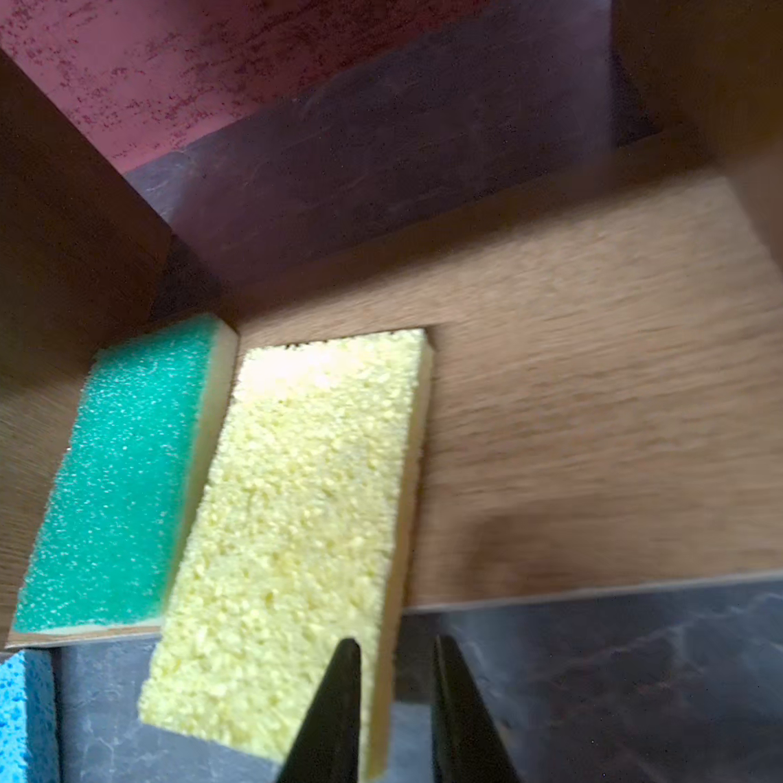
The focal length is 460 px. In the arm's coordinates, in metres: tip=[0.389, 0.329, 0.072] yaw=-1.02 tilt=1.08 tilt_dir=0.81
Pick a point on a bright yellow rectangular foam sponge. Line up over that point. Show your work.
Bright yellow rectangular foam sponge: pixel (297, 547)
Where the gripper would land: (441, 675)
Offset right in the picture ≈ -0.038 m
Offset up in the picture ≈ 0.032 m
Picture right, in the arm's axes = (cos(yaw), sin(yaw)) = (cos(-1.02), sin(-1.02)) = (0.523, -0.852)
Picture up, in the arm's axes = (-sin(yaw), cos(yaw)) = (0.852, 0.523)
Move = offset right × picture right + offset up × picture up = -0.038 × (0.523, -0.852) + 0.032 × (0.852, 0.523) = (0.007, 0.049) m
Target = tip + move = (0.389, 0.329) + (0.007, 0.049) = (0.396, 0.378) m
Distance to move = √(0.007² + 0.049²) = 0.049 m
Lined up before moving (within 0.02 m)? 0.049 ≥ 0.02, so no
